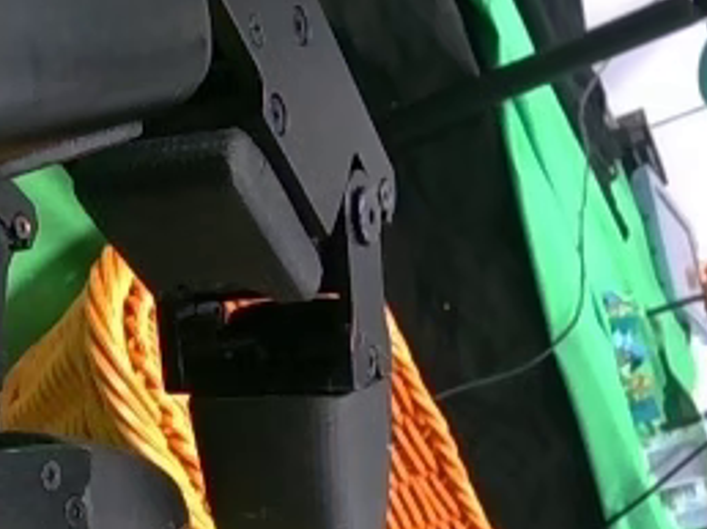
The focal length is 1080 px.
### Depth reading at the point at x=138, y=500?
The camera is 0.137 m from the point at x=138, y=500.

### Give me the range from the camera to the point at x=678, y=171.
About 2.025 m from the camera.

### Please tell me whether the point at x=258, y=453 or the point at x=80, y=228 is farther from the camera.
My answer is the point at x=80, y=228.

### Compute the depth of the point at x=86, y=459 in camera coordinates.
0.123 m from the camera.

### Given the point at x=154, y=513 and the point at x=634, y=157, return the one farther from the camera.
The point at x=634, y=157 is the more distant one.

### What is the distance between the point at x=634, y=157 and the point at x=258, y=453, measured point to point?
It's about 1.592 m.

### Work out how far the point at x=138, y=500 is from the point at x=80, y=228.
Around 0.281 m.

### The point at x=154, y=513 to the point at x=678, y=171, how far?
Around 1.986 m.

